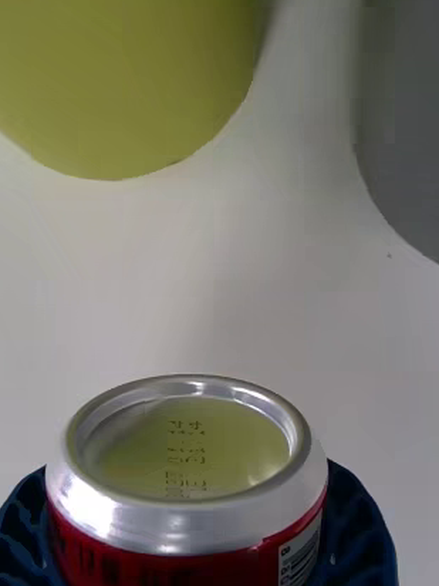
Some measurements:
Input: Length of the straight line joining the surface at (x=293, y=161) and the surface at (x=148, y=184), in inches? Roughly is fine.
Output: Roughly 3in
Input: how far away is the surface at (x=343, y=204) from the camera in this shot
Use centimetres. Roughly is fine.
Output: Roughly 29cm
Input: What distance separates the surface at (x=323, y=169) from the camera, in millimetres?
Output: Roughly 291mm
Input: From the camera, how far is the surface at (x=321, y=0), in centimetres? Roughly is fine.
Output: Roughly 32cm
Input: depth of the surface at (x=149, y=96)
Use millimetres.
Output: Roughly 233mm
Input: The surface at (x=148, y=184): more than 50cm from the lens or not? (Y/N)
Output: N
